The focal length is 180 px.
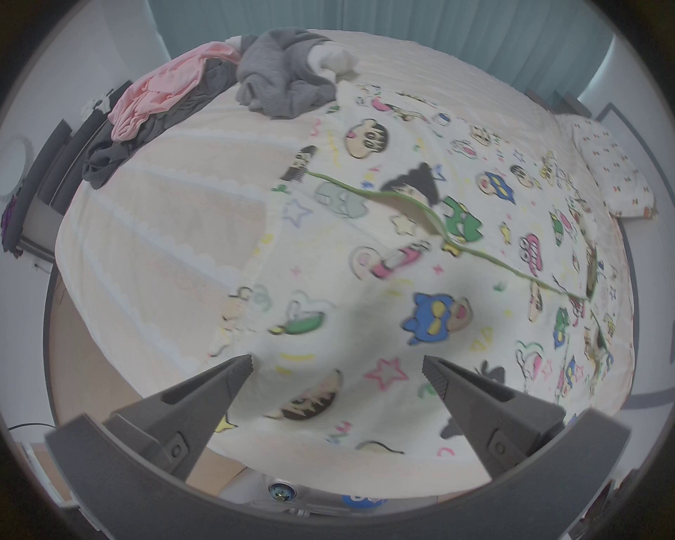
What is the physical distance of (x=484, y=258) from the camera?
124mm

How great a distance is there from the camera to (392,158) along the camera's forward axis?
142 millimetres

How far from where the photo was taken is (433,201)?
0.119 meters

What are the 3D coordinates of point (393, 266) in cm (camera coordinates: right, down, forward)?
(3.8, -0.2, 11.8)

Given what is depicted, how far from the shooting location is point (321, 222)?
0.447 ft

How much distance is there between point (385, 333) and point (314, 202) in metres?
0.109

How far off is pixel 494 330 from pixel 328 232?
15.4 centimetres

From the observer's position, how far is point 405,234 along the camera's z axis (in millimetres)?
141

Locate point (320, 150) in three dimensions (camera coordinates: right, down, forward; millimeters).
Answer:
(-16, -117, 159)

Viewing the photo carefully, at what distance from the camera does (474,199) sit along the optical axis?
0.140 metres

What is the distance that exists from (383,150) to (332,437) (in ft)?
0.755

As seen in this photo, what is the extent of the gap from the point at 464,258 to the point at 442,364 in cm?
8.7

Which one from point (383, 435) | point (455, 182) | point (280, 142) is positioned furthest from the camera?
point (280, 142)

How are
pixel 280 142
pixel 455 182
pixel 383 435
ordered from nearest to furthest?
pixel 383 435
pixel 455 182
pixel 280 142

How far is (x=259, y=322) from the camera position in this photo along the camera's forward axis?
11.7 cm

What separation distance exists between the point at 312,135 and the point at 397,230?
0.138m

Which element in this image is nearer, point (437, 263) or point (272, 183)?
point (437, 263)

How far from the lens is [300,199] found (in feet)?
0.444

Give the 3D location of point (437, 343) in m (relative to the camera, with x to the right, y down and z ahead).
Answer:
(0.070, 0.052, 0.112)

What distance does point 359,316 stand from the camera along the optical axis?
11.7cm

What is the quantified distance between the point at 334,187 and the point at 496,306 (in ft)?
0.565

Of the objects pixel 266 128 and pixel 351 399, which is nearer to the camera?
pixel 351 399

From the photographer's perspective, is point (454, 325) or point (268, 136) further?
point (268, 136)
